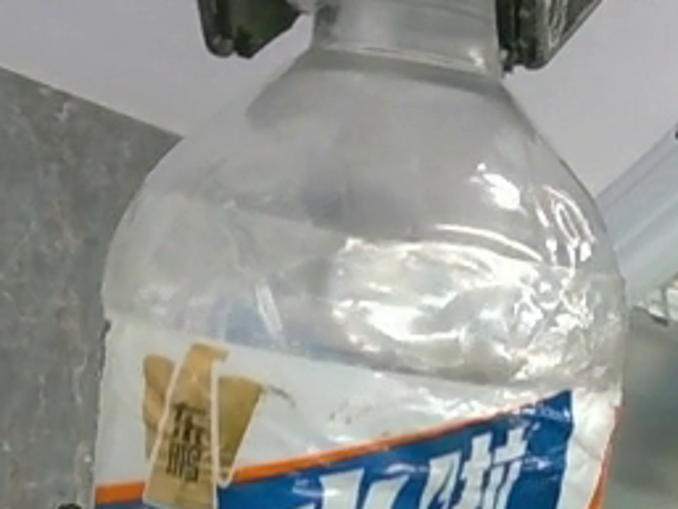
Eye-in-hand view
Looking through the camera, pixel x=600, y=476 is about 4.5 inches away.
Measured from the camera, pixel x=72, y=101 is 31.3 inches away.
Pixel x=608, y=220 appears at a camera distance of 21.2 inches.
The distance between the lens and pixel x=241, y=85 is 32.7 inches.
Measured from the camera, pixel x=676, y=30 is 31.3 inches away.
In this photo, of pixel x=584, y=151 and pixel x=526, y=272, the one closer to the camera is pixel x=526, y=272.
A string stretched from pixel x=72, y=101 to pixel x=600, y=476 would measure 28.7 inches.
